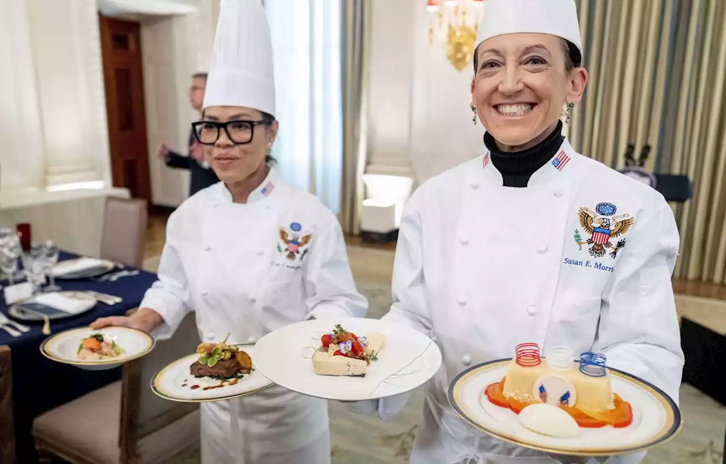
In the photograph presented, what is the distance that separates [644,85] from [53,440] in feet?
14.0

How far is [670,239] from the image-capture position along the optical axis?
0.87 meters

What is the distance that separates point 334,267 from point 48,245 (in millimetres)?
1427

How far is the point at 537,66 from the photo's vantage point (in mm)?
886

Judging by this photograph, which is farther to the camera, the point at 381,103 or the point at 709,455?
the point at 381,103

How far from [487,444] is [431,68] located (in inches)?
178

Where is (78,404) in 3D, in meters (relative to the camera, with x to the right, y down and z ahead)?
(-0.94, 0.57, 1.77)

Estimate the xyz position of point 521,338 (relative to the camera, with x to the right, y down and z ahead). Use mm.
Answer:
(277, 186, 932)

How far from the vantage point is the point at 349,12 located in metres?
5.21

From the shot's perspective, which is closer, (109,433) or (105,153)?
(109,433)

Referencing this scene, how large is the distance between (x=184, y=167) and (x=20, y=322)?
201 cm

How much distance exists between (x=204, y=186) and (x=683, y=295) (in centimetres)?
327

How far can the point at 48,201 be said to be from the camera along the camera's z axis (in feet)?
13.1

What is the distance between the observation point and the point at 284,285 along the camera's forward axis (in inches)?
52.0

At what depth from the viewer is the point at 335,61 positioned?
18.2ft

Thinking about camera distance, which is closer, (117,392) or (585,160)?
(585,160)

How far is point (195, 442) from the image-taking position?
1.75 m

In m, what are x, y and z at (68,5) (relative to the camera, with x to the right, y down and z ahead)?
(-2.40, -1.84, 4.35)

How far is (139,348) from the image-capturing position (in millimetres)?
1271

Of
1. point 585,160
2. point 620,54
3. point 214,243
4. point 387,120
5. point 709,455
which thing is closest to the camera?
point 585,160

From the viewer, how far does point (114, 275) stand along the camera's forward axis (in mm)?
2285

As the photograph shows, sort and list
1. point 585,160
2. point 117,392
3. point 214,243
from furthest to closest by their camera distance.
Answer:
point 117,392, point 214,243, point 585,160

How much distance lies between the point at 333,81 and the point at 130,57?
2.56 metres
